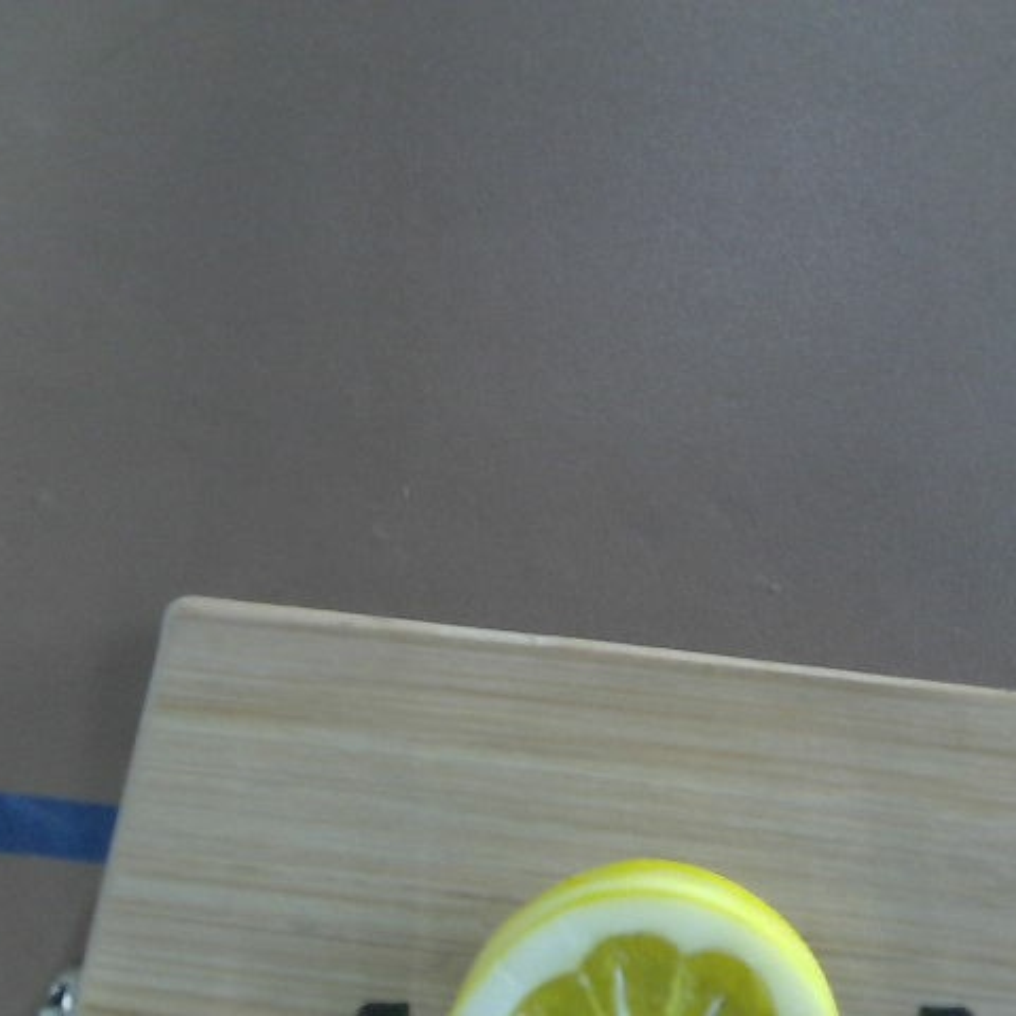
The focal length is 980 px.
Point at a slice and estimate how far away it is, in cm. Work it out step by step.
Pixel: (633, 936)
Opposite edges: (492, 938), (801, 938)
Apparent size = 801 - 492 = 309 px
True size ~ 4.1 cm
Distance from the camera = focal length * true size / apparent size = 980 * 4.1 / 309 = 13.0 cm
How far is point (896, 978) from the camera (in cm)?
15.4
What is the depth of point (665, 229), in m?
0.207
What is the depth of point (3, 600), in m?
0.187
